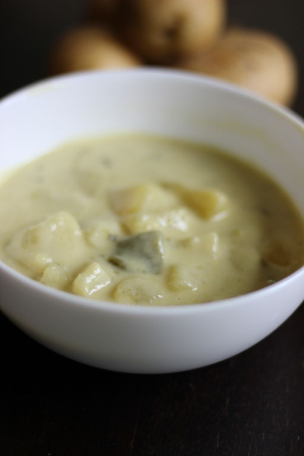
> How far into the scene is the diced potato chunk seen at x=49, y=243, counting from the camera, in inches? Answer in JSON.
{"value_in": 16}
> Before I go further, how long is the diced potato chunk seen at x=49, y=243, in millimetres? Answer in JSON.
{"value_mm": 34}
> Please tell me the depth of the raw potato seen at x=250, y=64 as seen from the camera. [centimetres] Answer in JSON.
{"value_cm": 57}
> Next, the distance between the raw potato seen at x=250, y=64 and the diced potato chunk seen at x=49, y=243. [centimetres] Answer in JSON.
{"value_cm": 22}
